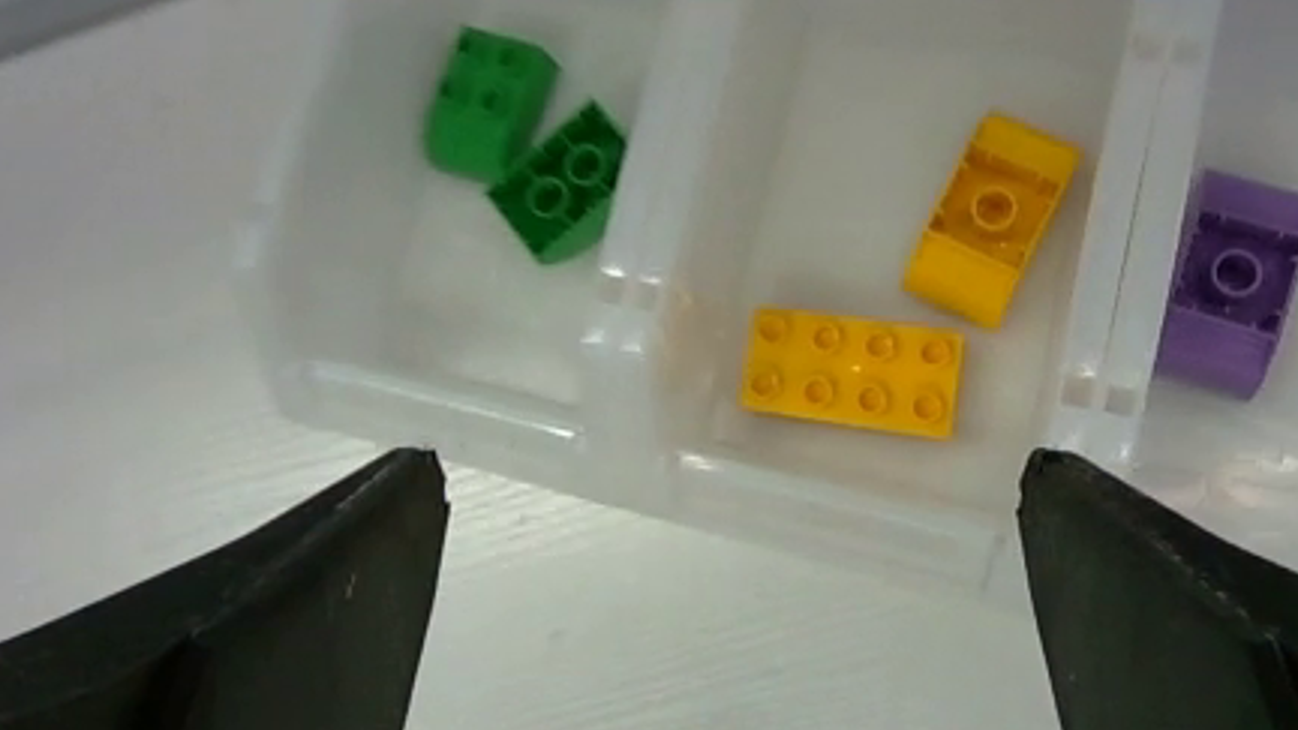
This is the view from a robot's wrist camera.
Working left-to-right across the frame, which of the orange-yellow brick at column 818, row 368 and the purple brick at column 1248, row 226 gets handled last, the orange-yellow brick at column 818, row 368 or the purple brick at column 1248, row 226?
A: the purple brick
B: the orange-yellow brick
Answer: A
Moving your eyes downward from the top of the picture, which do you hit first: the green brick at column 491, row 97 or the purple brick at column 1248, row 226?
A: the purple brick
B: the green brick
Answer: B
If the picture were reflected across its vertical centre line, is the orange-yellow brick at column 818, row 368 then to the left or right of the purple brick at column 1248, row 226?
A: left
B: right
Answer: B
